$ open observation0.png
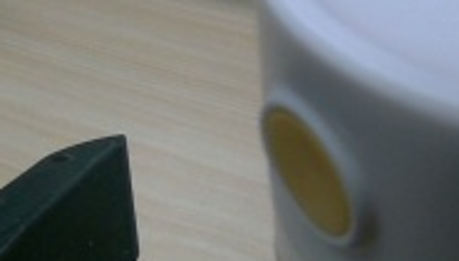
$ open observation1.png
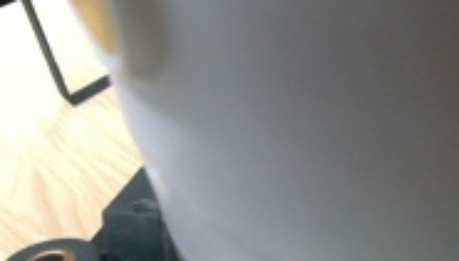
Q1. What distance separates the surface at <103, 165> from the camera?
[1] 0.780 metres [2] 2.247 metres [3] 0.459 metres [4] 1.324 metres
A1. 3

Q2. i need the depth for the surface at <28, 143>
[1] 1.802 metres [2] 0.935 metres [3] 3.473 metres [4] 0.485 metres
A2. 4

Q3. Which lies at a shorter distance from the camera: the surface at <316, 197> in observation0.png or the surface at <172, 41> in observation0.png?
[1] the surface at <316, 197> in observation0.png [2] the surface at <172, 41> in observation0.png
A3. 1

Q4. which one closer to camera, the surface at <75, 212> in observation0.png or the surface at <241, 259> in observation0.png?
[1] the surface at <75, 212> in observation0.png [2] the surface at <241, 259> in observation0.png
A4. 1

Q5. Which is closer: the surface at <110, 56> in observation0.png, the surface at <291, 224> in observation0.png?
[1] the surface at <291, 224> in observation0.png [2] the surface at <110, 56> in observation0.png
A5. 1

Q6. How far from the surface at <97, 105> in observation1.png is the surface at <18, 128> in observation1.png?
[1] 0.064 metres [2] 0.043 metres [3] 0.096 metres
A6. 1

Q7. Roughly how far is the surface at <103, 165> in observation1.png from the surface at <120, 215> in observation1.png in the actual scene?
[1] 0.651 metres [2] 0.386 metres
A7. 2

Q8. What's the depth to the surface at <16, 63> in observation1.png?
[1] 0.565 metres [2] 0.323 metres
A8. 1

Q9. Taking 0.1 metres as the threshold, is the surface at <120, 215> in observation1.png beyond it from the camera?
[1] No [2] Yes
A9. 1

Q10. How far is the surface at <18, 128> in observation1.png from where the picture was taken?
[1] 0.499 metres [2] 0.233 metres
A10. 1

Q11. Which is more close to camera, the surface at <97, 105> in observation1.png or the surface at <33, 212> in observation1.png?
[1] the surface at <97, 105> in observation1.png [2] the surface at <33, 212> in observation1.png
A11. 2

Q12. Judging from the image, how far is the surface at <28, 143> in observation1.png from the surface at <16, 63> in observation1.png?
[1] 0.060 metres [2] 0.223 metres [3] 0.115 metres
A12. 3

